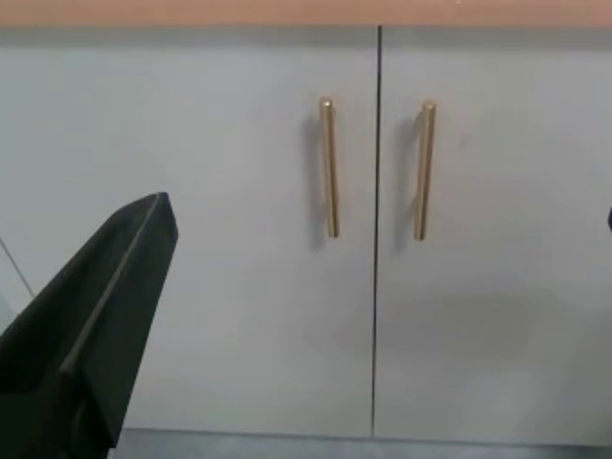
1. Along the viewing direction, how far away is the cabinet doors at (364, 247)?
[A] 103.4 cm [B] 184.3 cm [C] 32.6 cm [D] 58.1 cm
[D] 58.1 cm
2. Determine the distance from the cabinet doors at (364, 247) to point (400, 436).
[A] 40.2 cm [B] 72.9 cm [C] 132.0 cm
[A] 40.2 cm
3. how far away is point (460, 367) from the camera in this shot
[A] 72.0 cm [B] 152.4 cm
[A] 72.0 cm
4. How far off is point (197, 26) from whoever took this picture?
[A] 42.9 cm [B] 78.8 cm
[A] 42.9 cm
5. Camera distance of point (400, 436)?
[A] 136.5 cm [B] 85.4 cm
[B] 85.4 cm
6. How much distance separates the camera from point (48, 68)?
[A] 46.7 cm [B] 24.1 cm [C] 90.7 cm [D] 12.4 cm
[A] 46.7 cm
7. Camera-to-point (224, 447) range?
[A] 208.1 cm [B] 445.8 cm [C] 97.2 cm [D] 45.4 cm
[C] 97.2 cm
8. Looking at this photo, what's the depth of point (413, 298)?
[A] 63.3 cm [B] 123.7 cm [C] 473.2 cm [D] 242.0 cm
[A] 63.3 cm
